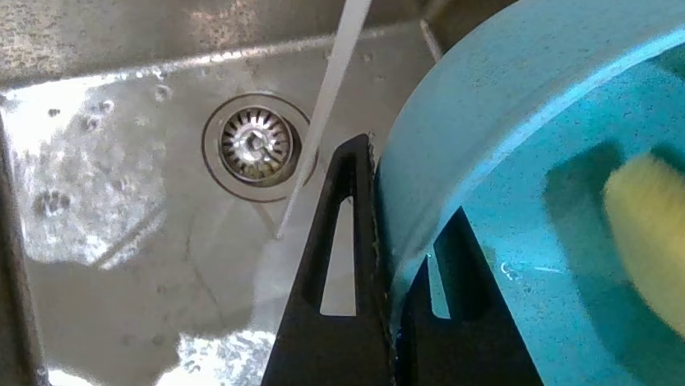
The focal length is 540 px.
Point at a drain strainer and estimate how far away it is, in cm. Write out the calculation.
Location: (256, 125)
Edge pixels: (238, 196), (264, 93)
Apparent span = √((264 - 238)² + (196 - 93)²) = 106 px
Physical span ≈ 11.1 cm
Depth = focal length · physical span / apparent span = 540 · 11.1 / 106 = 56.5 cm
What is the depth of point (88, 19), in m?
0.441
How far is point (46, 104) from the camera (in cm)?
49.4
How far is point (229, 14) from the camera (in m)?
0.496
